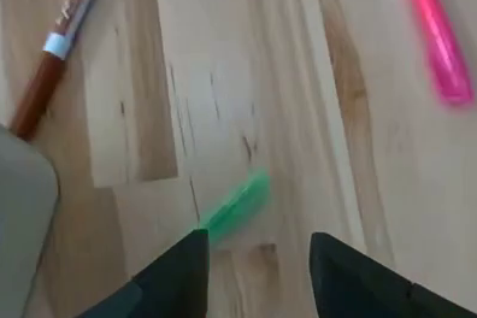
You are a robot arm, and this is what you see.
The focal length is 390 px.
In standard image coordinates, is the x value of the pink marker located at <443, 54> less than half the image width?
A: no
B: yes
A
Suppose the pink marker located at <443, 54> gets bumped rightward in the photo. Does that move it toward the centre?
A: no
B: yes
A
